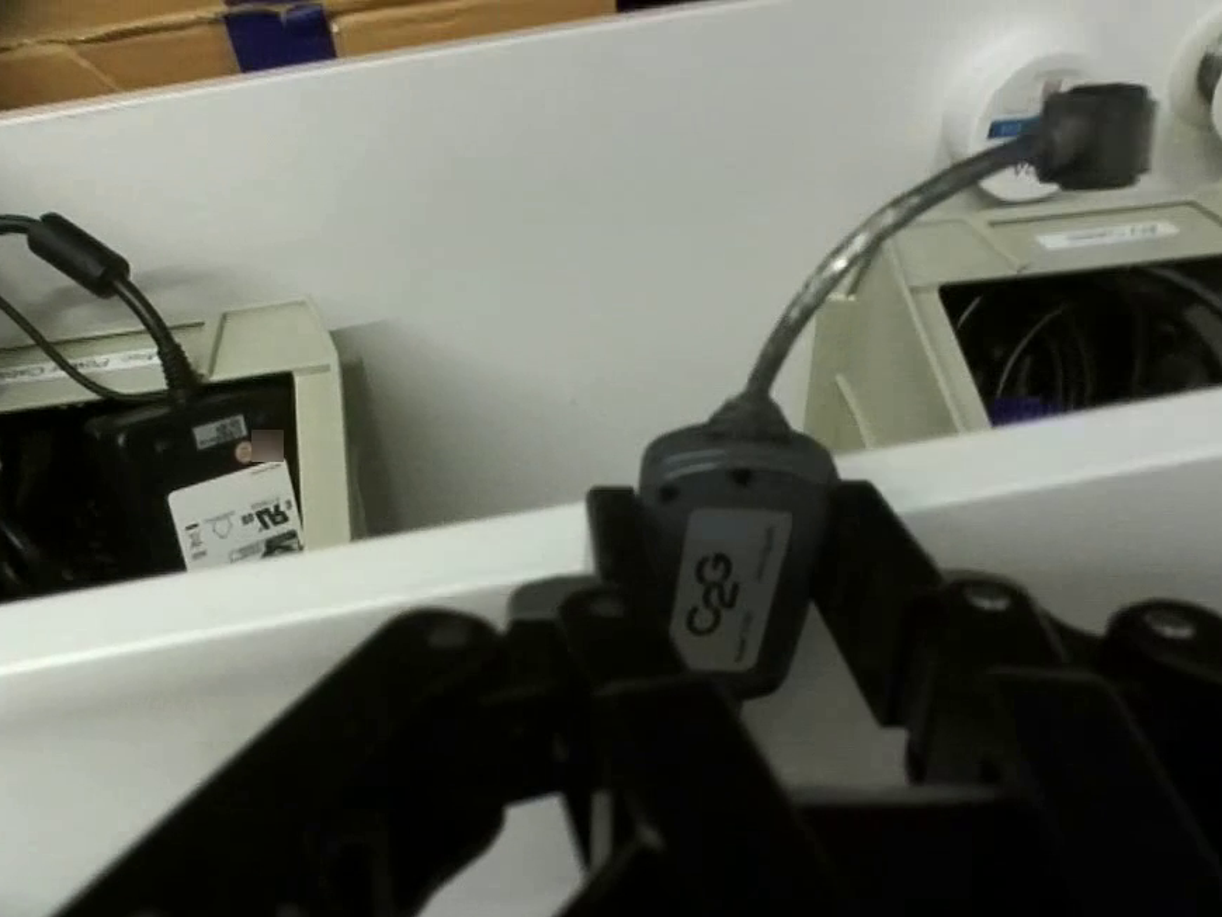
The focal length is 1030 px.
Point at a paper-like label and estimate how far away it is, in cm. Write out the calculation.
Pixel: (732, 556)
Edges: (677, 581), (773, 596)
Apparent span = √((773 − 677)² + (596 − 581)²) = 97 px
True span ≈ 1.6 cm
Distance from the camera = focal length × true span / apparent span = 1030 × 1.6 / 97 = 17.0 cm
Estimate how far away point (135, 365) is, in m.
0.442
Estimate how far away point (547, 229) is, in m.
0.499
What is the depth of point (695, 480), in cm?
15.6
